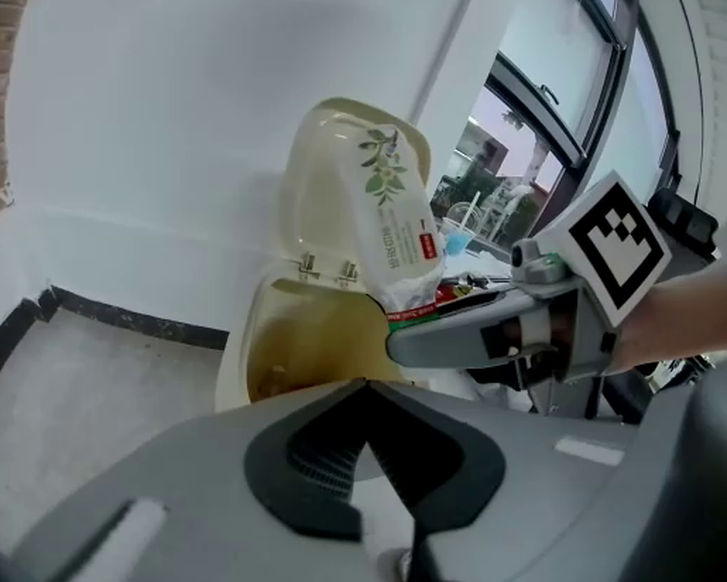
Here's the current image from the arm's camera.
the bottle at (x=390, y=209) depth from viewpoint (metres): 0.14
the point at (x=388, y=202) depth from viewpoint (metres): 0.14
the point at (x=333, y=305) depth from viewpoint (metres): 0.39
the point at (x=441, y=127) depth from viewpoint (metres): 0.31
